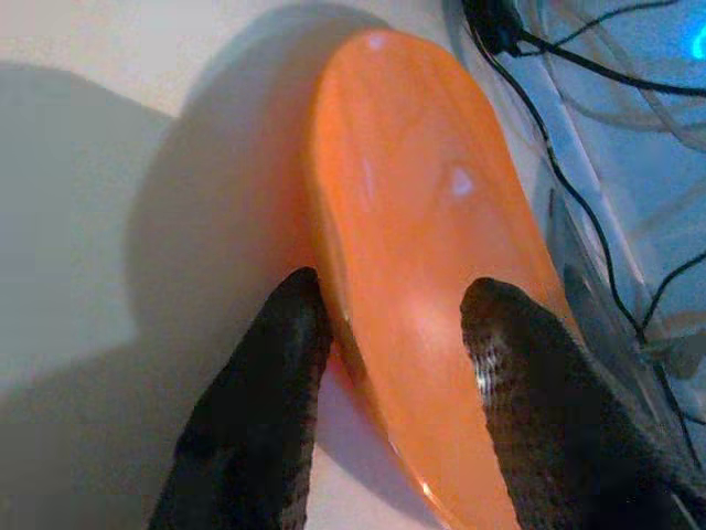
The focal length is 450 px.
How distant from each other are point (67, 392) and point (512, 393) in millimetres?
74

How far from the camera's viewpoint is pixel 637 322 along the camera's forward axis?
55.3 cm

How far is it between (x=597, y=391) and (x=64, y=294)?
0.09m

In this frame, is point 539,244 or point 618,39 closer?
point 539,244

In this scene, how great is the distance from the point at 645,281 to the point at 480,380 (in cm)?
55.6

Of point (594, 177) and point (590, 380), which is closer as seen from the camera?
point (590, 380)

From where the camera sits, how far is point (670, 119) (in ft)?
1.46

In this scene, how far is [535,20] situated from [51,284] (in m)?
0.48

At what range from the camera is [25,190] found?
0.08 m

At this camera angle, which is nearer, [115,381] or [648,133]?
[115,381]

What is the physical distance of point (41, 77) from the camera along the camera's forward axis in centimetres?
8.3

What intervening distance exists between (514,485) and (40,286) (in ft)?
0.29

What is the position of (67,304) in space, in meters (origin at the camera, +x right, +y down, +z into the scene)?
(-0.050, 0.006, 0.076)

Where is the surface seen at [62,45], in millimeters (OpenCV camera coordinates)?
(-59, -46, 88)

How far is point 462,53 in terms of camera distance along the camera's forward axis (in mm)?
347

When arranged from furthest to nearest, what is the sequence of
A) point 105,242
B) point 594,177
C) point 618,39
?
point 594,177 > point 618,39 > point 105,242

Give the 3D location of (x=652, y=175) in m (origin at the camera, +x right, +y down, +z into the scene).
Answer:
(0.323, -0.106, 0.480)

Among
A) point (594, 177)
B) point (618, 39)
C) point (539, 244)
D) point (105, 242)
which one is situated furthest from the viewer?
point (594, 177)

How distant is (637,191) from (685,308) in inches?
6.64

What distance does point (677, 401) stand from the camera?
0.61 metres

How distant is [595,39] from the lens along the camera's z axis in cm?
41.7

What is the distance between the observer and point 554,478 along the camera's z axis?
0.209 ft

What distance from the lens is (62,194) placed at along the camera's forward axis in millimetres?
81
